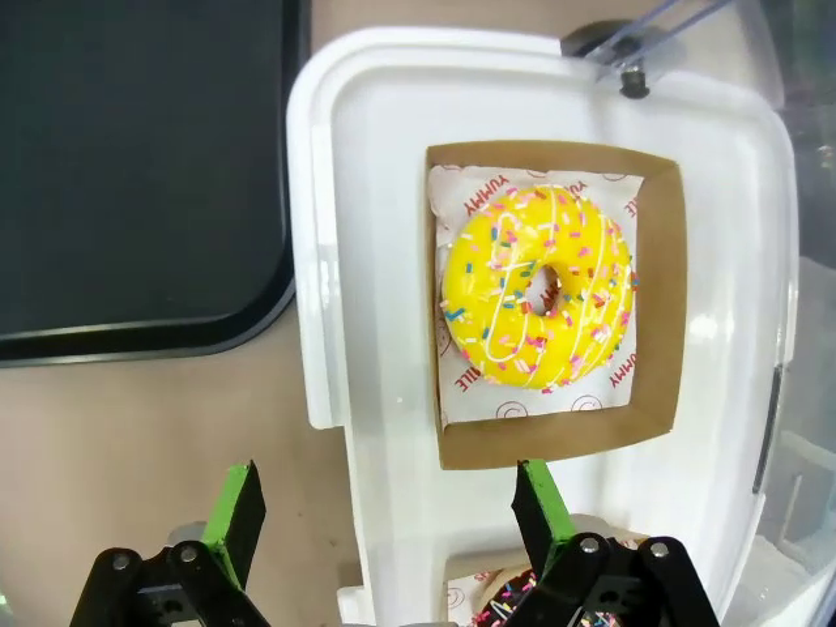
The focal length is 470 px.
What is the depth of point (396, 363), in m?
0.228
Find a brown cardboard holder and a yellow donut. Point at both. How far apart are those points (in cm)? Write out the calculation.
Brown cardboard holder: pixel (494, 443), depth ~ 22.2 cm
Yellow donut: pixel (538, 227), depth ~ 18.9 cm
Difference across the image ~ 9.9 cm
Depth difference = 22.2 - 18.9 = 3.3 cm
Distance = sqrt(difference across the image**2 + depth difference**2) = sqrt(9.9**2 + 3.3**2) = 10.4 cm
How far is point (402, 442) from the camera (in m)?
0.235
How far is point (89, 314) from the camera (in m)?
0.208
